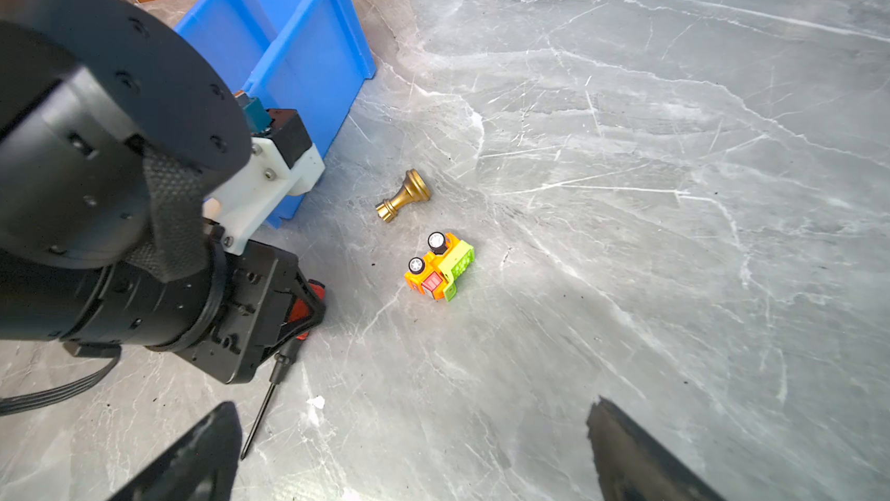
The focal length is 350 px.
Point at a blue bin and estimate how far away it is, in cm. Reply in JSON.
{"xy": [295, 67], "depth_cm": 31.1}
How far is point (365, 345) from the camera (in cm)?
26.9
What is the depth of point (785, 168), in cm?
24.5
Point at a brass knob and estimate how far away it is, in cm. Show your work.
Position in the image: (413, 191)
Edges: (377, 208), (423, 182)
Span in the image = sqrt((423 - 377)^2 + (208 - 182)^2) = 53 px
Physical span: about 4.6 cm
Distance from the camera = focal length * physical span / span in the image = 350 * 4.6 / 53 = 30.4 cm
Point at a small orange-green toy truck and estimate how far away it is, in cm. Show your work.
Position in the image: (431, 274)
Edges: (423, 293), (454, 236)
Span in the image = sqrt((454 - 423)^2 + (293 - 236)^2) = 65 px
Physical span: about 4.5 cm
Distance from the camera = focal length * physical span / span in the image = 350 * 4.5 / 65 = 24.2 cm
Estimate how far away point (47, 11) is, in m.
0.088
